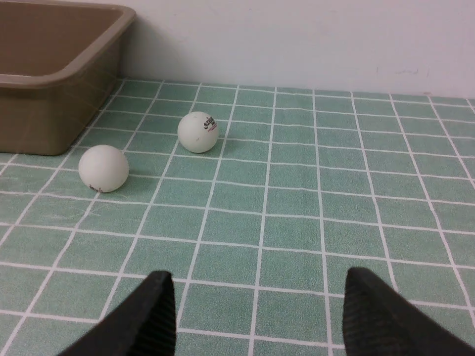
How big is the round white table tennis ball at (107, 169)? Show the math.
Real span: about 4.0 cm
Edge pixels: (81, 157), (126, 179)
Span in pixels = sqrt((126 - 81)^2 + (179 - 157)^2) = 50 px
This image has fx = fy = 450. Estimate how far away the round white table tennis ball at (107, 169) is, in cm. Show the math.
Depth = focal length * real span / span in pixels = 450 * 4.0 / 50 = 36.0 cm
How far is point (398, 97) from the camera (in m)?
0.567
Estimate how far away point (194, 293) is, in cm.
30.0
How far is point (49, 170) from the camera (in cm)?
40.6
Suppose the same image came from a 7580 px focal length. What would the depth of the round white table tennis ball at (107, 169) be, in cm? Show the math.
Depth = focal length * real span / span in pixels = 7580 * 4.0 / 50 = 606.4 cm
